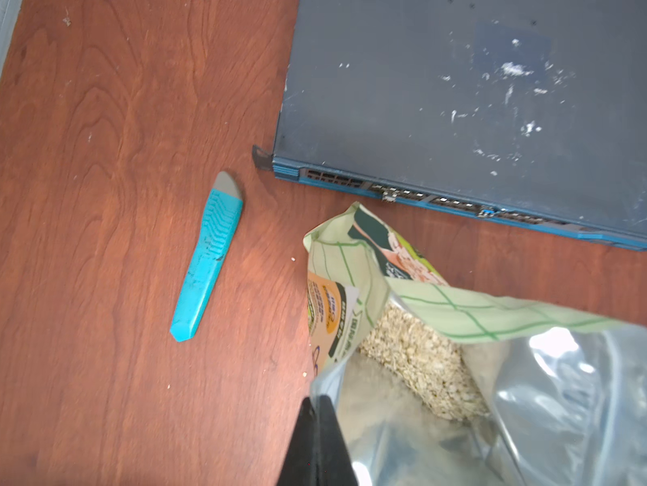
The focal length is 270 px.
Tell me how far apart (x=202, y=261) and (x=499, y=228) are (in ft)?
1.064

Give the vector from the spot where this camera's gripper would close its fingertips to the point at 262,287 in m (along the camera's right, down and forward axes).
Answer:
(-0.062, -0.010, 0.185)

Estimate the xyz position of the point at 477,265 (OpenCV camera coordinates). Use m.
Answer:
(0.172, 0.024, 0.308)

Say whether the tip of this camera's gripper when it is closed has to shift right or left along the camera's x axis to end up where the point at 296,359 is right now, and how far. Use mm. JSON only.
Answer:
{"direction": "left", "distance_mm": 27}

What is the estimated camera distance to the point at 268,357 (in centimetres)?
27.3

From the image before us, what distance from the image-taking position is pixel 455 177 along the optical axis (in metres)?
0.266

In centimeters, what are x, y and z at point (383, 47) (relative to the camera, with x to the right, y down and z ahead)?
(5.8, -17.7, 27.0)

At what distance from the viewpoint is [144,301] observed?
265 millimetres

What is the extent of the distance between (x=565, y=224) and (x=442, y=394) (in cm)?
21.3

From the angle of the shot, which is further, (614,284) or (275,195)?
(614,284)

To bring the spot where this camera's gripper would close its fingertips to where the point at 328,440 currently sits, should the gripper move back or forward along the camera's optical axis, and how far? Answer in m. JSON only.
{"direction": "back", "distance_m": 0.023}

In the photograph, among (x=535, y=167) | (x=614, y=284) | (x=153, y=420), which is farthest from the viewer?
(x=614, y=284)

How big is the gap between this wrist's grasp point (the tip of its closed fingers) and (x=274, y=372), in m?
0.198

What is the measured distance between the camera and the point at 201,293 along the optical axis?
10.28 inches

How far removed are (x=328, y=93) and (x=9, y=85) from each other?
0.318 m

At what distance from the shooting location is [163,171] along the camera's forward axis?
0.278 meters

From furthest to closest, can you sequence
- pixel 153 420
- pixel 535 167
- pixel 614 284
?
pixel 614 284 > pixel 535 167 > pixel 153 420

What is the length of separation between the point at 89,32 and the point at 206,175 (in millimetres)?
183

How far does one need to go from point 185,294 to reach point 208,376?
80mm

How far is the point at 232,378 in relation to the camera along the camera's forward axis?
0.878 feet

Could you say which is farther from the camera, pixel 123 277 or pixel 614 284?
pixel 614 284

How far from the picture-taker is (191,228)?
276 millimetres

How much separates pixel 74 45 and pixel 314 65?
25.0 centimetres

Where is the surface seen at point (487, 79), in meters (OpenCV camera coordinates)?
(0.163, -0.152, 0.279)

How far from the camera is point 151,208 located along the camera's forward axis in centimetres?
27.4

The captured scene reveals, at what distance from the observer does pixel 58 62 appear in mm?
276
